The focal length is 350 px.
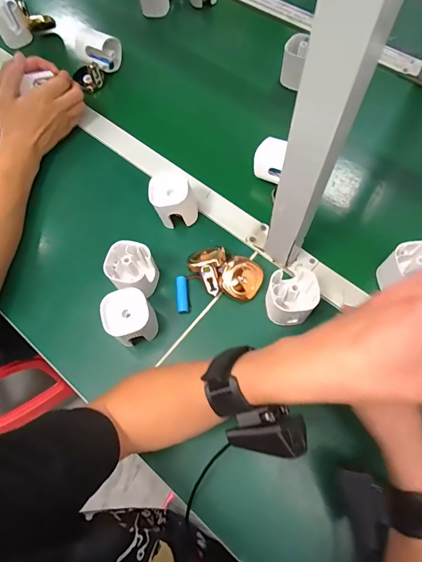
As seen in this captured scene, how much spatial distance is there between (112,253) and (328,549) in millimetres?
414

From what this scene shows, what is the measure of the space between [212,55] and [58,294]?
638mm

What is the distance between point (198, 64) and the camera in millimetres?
793

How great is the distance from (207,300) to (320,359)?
249mm

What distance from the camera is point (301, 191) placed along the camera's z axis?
341mm

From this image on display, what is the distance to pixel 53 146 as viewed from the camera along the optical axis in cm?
57.6

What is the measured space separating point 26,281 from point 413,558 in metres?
0.543

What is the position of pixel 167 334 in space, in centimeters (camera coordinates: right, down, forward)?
(-5.9, 7.2, 47.7)

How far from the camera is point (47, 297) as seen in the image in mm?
507

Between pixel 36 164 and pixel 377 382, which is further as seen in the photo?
pixel 36 164

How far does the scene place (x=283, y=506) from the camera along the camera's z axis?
0.397 metres

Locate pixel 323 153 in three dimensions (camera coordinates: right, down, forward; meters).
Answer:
(0.091, -0.103, 0.286)

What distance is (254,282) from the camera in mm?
463

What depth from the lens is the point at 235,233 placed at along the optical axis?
1.689 feet

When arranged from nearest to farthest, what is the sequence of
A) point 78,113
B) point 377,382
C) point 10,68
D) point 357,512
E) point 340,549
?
point 377,382
point 357,512
point 340,549
point 10,68
point 78,113

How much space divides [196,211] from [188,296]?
0.132m

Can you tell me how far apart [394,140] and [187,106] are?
18.23 inches

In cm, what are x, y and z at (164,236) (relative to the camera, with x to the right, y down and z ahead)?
(-7.3, -7.1, 55.8)

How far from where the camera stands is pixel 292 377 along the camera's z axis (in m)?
0.249

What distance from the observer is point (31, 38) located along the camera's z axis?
2.288 ft

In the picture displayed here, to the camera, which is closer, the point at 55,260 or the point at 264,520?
the point at 264,520

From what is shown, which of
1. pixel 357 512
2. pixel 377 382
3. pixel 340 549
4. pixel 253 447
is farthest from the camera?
pixel 340 549
